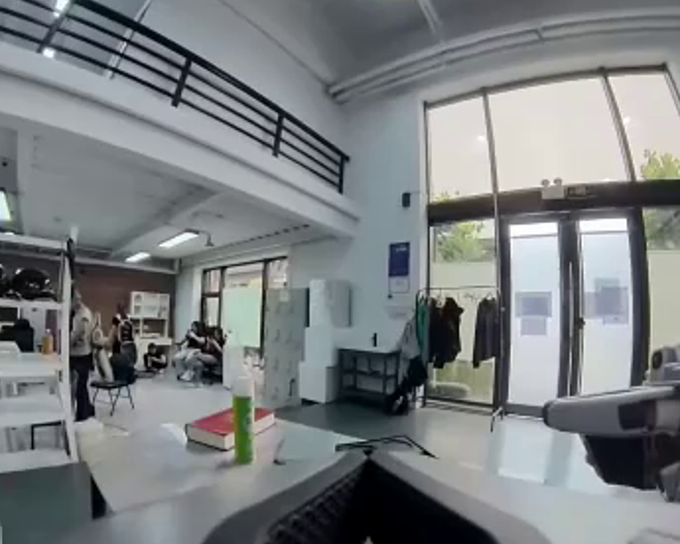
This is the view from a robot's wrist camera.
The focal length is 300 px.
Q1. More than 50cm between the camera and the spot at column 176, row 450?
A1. yes

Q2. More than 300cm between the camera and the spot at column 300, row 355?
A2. yes

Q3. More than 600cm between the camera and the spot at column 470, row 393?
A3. no

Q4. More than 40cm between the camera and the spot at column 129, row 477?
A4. yes

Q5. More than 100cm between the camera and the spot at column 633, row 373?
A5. yes

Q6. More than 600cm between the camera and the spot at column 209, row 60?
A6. no

